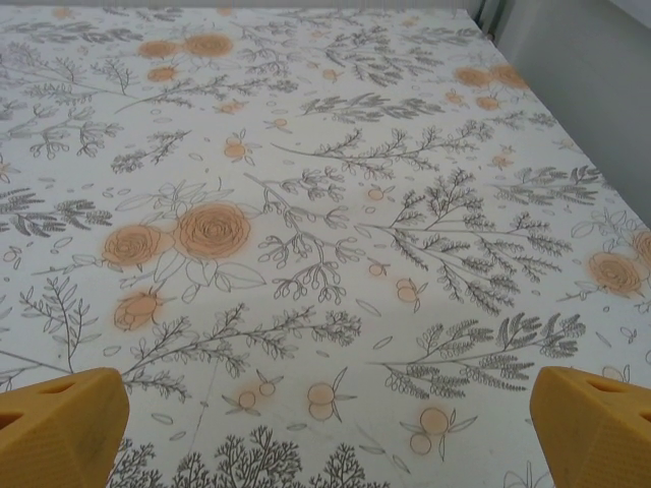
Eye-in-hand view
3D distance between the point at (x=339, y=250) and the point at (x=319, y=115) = 12.1 cm
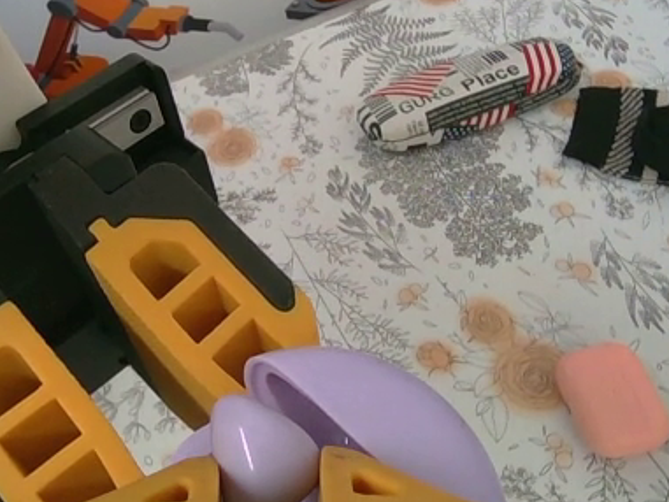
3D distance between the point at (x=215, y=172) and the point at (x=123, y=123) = 38.4 cm
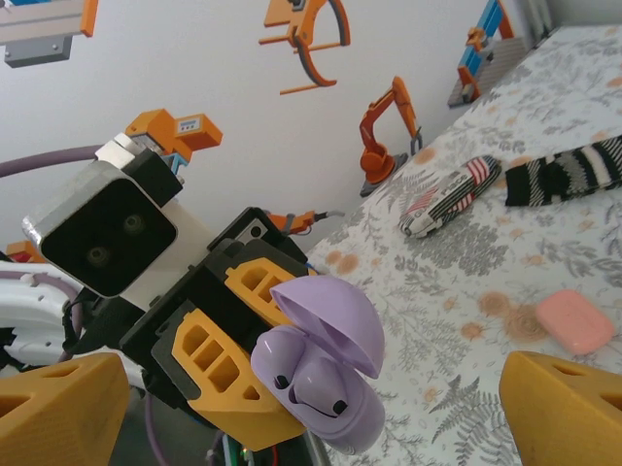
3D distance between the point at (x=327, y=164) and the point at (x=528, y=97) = 35.0 cm
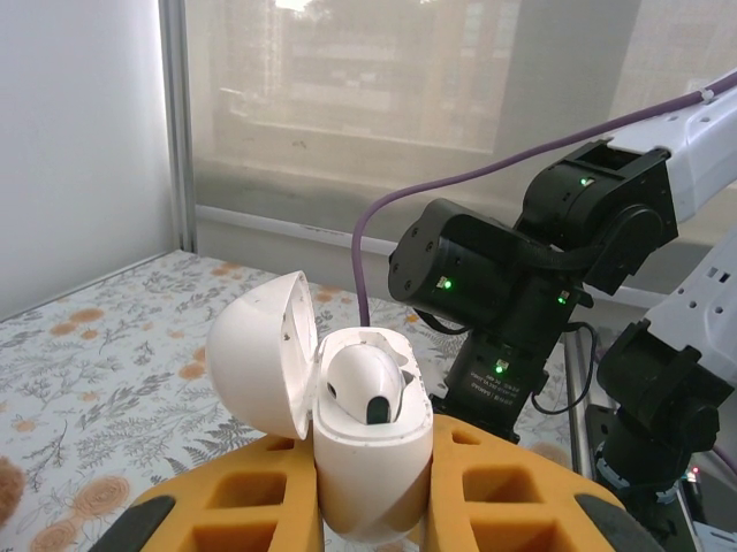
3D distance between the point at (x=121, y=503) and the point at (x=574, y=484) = 40.4 cm
